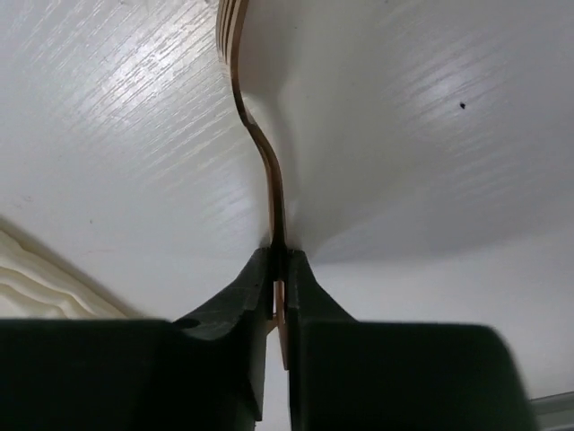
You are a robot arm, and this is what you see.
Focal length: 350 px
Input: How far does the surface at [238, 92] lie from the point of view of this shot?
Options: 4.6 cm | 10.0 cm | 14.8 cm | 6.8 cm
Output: 10.0 cm
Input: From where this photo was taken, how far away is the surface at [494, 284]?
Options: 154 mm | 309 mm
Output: 154 mm
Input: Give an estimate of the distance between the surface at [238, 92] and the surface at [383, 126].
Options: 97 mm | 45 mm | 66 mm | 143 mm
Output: 45 mm
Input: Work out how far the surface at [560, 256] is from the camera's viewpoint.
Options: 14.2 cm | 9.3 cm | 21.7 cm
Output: 14.2 cm
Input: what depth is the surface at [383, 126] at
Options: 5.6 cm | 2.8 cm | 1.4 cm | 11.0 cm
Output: 11.0 cm
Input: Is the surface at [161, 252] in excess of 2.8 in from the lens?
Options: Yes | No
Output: Yes
